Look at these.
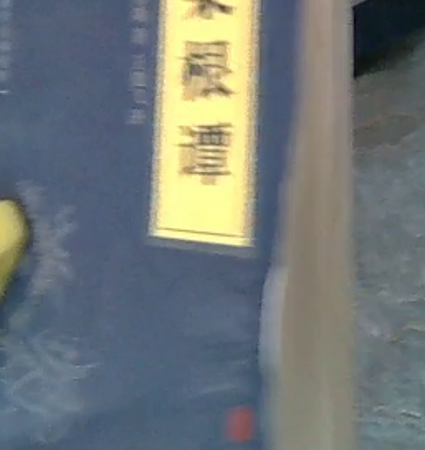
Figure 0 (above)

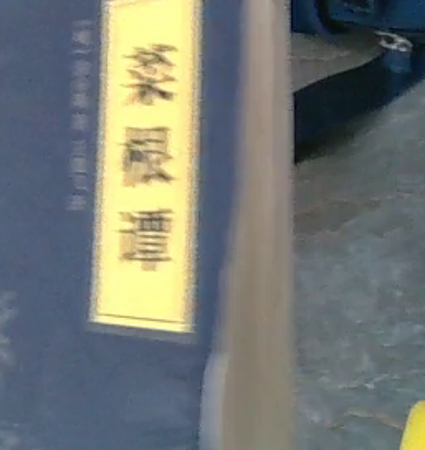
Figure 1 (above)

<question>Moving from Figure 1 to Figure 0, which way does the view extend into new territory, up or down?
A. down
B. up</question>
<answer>A</answer>
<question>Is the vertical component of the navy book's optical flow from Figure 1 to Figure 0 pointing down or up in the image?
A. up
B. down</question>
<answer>A</answer>
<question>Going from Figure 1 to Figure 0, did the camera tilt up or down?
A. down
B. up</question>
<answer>A</answer>
